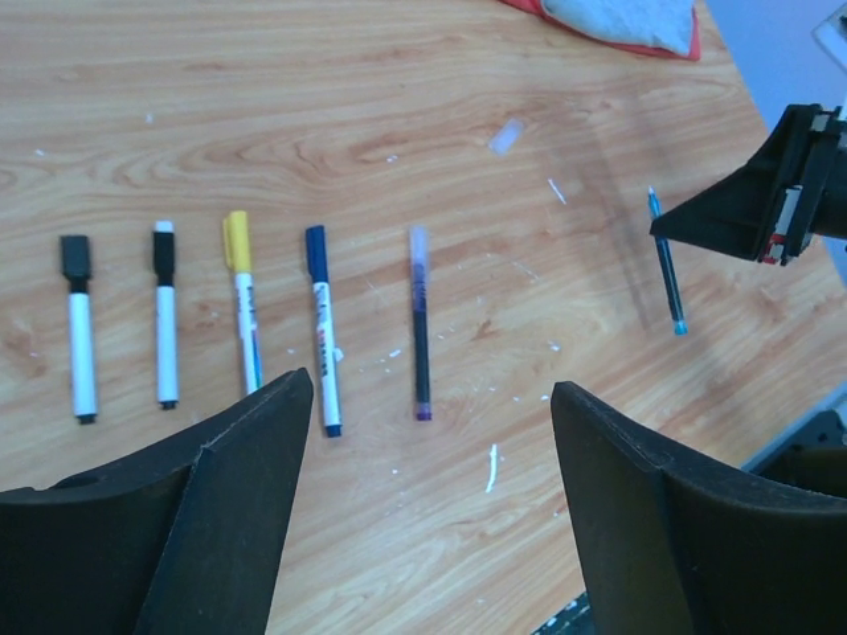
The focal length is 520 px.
Reading across the image the way English is read, which one comes earlier, the purple pen at (418,238) or the yellow-capped pen at (236,237)?
(A) the purple pen
(B) the yellow-capped pen
-> B
If I nudge the blue pen at (315,237) horizontally to increase its separation from the gripper, does it move right or left?
(A) right
(B) left
-> B
If the purple pen at (418,238) were in the middle of the frame, which direction, right or left, would the camera turn to put the yellow-capped pen at (236,237) there instead?
(A) left
(B) right
-> A
If a plan requires the blue pen at (315,237) to be left of the gripper in the camera view, is that requirement met?
(A) no
(B) yes
-> B
